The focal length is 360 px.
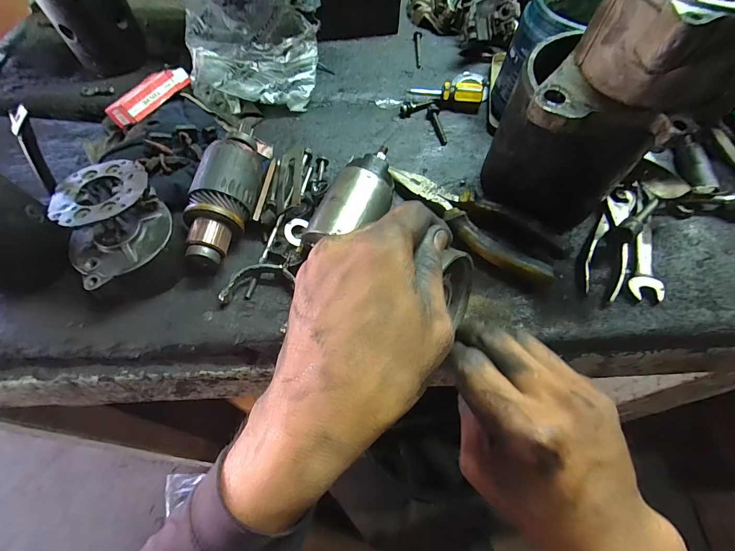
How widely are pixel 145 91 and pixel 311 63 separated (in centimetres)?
17.2

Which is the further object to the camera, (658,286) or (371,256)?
(658,286)

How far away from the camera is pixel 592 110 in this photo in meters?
0.219

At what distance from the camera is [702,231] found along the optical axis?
12.68 inches

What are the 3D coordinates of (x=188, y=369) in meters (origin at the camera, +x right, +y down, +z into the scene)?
(-0.146, 0.077, 0.295)

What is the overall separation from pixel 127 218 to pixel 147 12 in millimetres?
385

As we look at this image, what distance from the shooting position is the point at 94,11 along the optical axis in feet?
1.222

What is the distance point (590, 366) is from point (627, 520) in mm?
167

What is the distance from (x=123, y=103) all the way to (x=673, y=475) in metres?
1.532

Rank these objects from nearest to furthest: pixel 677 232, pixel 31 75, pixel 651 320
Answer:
pixel 651 320 → pixel 677 232 → pixel 31 75

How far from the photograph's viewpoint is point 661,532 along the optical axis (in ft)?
0.579

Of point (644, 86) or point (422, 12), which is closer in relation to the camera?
point (644, 86)

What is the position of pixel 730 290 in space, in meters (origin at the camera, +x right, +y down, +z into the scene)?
(0.295, 0.012, 0.293)

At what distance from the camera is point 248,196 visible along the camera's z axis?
312 mm

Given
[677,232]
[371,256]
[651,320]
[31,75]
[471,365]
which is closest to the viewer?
[371,256]

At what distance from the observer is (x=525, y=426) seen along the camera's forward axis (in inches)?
6.33

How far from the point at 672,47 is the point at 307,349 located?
230 mm

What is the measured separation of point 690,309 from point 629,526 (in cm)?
19.8

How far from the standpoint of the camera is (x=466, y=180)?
0.358m

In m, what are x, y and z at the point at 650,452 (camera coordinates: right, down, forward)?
(0.872, 0.545, 1.111)

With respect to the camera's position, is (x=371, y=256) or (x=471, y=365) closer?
(x=371, y=256)

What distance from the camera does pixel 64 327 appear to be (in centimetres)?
28.4

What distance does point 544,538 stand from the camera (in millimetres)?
171
